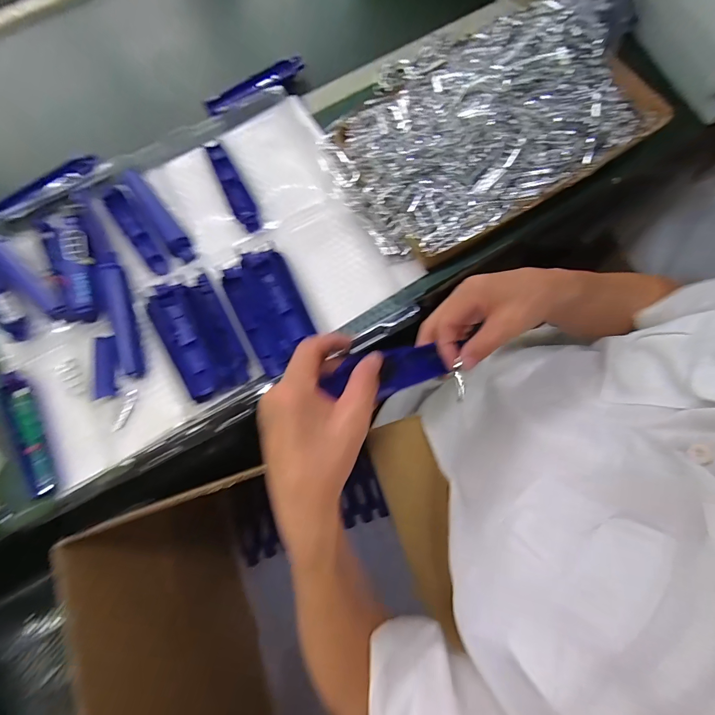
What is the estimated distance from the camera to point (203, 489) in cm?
39.3

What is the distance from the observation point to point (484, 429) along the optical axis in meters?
0.40

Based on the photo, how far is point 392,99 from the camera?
0.51 metres

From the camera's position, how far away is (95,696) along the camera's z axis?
1.273ft

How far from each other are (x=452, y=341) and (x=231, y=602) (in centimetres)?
71.7

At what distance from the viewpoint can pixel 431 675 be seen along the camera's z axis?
25.3cm

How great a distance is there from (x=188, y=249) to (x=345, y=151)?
0.27 metres

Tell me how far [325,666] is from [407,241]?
1.519 ft

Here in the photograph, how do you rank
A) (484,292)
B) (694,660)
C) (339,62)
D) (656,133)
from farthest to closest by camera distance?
(339,62)
(656,133)
(484,292)
(694,660)

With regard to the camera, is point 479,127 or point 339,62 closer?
point 479,127

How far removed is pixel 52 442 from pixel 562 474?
58.3cm

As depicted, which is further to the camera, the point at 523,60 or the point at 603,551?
the point at 523,60

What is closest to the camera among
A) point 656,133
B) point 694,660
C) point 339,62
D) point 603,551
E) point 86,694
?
point 694,660

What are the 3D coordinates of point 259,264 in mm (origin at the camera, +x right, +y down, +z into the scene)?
(-136, -128, 488)

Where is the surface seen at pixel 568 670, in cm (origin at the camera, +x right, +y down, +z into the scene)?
(11.4, 16.9, 19.1)

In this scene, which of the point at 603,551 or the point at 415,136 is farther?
the point at 415,136

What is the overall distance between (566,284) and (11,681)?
1.37 m

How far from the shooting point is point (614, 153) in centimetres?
46.0

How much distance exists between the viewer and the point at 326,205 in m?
0.52

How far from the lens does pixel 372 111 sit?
507 millimetres

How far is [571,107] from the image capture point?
0.47 m

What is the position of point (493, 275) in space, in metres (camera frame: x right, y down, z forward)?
(0.131, -0.079, 0.342)

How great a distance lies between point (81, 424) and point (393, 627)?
0.44m
